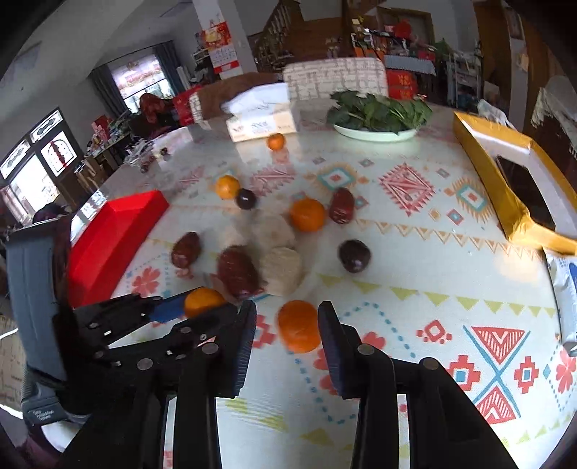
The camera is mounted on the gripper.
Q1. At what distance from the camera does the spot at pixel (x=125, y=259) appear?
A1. Around 0.26 metres.

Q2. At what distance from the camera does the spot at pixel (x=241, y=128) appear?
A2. Around 0.40 metres.

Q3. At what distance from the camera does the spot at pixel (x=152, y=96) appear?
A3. Around 2.44 metres.

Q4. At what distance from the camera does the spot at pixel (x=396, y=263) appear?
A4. Around 0.17 metres.

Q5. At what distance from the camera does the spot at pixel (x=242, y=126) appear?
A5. Around 0.39 metres.

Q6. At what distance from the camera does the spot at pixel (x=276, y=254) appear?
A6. Around 0.18 metres.

